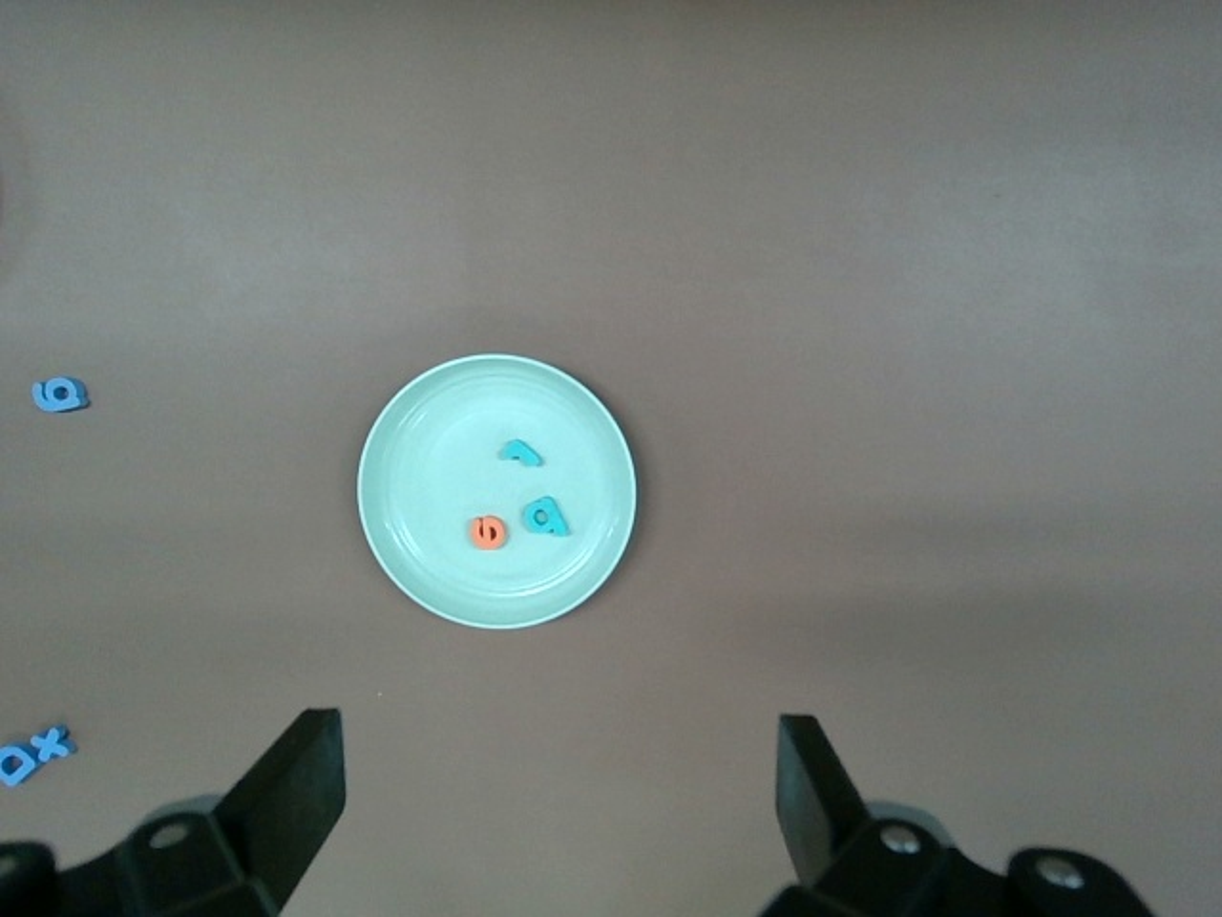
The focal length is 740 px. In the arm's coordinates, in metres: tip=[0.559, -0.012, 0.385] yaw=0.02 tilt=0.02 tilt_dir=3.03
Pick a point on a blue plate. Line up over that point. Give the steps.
Blue plate: at (455, 440)
Going straight down, the gripper lands at: (608, 485)
Error right in the picture ≈ -0.112 m
Error up in the picture ≈ 0.034 m
Picture right, in the arm's axes = (cos(yaw), sin(yaw)) = (cos(0.02), sin(0.02)) = (1.000, 0.020)
Picture up, in the arm's axes = (-sin(yaw), cos(yaw)) = (-0.020, 1.000)
Move = error right × picture right + error up × picture up = -0.112 × (1.000, 0.020) + 0.034 × (-0.020, 1.000) = (-0.113, 0.032) m
New position = tip + move = (0.559, -0.012) + (-0.113, 0.032) = (0.446, 0.020) m
Length of the move = √((-0.113)² + 0.032²) = 0.117 m
Lined up before the move (within 0.02 m)? 0.117 ≥ 0.02, so no
